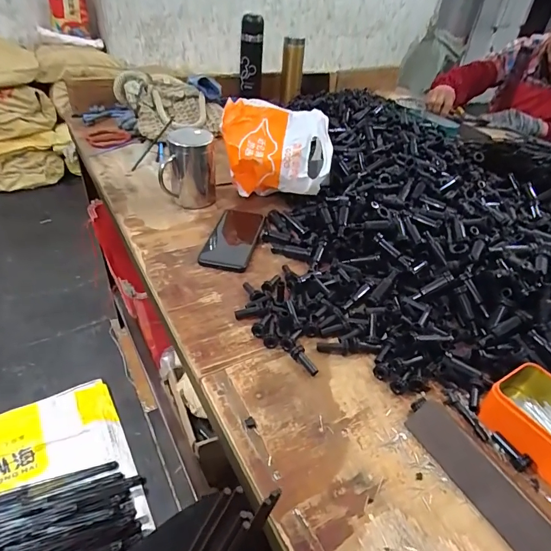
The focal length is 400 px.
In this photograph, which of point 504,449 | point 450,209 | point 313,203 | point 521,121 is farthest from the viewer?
point 521,121

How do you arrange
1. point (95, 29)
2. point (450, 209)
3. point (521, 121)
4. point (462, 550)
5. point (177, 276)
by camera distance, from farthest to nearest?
1. point (95, 29)
2. point (521, 121)
3. point (450, 209)
4. point (177, 276)
5. point (462, 550)

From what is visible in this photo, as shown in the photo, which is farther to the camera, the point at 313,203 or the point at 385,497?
the point at 313,203

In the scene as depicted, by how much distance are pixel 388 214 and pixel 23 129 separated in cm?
192.7

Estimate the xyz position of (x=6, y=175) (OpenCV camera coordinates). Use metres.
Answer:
(-1.354, -0.504, 1.996)

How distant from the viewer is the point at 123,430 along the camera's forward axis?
115.7 centimetres

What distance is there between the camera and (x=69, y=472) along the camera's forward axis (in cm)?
103.6

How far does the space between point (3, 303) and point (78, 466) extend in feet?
2.593

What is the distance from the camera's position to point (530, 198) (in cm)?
73.3

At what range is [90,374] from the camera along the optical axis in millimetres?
1243

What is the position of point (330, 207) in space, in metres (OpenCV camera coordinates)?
(0.092, -0.115, 0.668)

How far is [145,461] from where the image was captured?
1.112 meters

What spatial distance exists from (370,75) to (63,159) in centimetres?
154.9

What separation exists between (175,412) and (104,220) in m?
0.566

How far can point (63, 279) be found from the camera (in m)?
1.574

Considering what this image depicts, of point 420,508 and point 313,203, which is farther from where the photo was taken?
point 313,203

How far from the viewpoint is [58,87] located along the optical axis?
1802 millimetres

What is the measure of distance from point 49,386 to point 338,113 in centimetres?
115.8

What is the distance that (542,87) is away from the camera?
1.244 metres

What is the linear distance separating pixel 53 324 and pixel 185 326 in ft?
3.843

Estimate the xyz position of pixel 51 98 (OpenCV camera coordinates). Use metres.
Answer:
(-1.060, -0.836, 1.876)

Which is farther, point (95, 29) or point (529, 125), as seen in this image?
point (95, 29)

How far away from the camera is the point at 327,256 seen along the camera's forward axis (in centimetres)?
61.0
